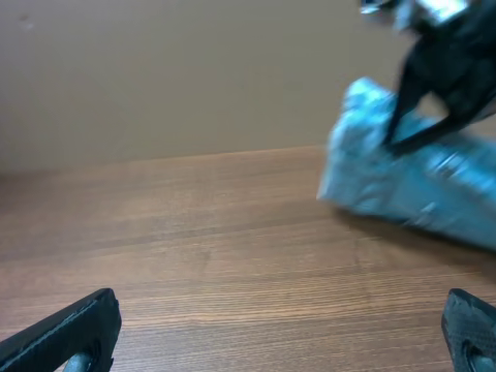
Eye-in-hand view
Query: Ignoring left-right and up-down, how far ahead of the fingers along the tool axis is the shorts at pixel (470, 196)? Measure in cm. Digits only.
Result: 18.9
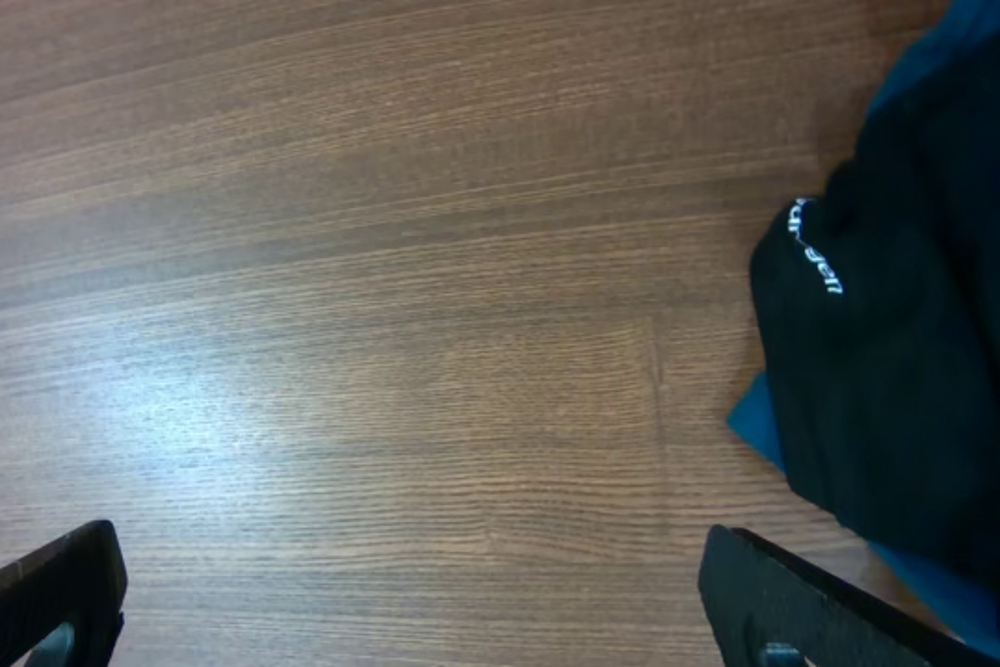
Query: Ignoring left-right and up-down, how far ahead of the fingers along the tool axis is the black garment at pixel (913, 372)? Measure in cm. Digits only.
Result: 11.1
